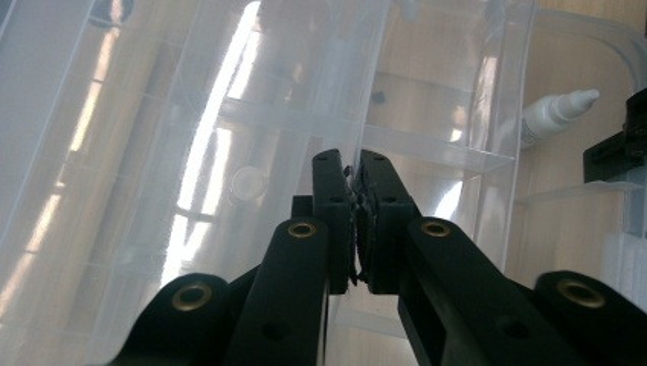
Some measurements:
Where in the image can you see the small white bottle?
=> (559, 112)
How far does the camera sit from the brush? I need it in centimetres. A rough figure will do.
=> Not in this picture
